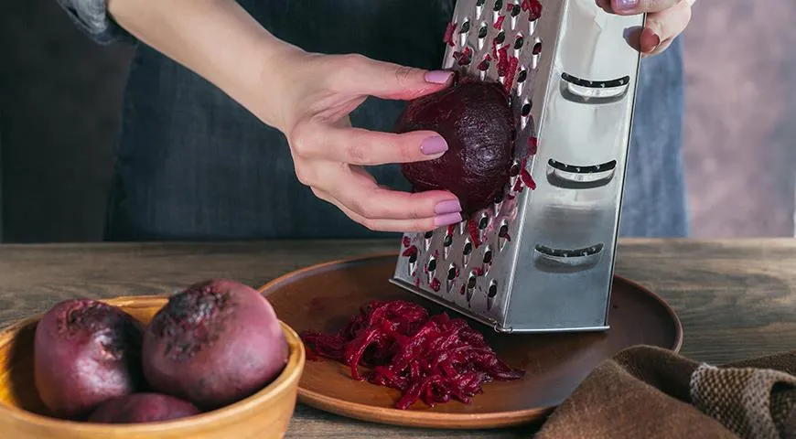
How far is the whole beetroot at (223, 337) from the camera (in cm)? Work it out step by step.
Endpoints: (142, 344), (288, 345)
True span ≈ 6.8 cm
Span in pixels = √((288 - 142)² + (345 - 344)²) = 146 px
Focal length ≈ 1840 px
Distance = focal length × true span / span in pixels = 1840 × 6.8 / 146 = 85.7 cm
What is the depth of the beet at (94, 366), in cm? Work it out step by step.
Endpoints: (85, 298), (85, 417)
True span ≈ 5.6 cm
Span in pixels = 417 - 298 = 119 px
Distance = focal length × true span / span in pixels = 1840 × 5.6 / 119 = 86.6 cm
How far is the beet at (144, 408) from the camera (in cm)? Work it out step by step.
Endpoints: (87, 419), (200, 412)
True span ≈ 5.2 cm
Span in pixels = √((200 - 87)² + (419 - 412)²) = 113 px
Distance = focal length × true span / span in pixels = 1840 × 5.2 / 113 = 84.7 cm
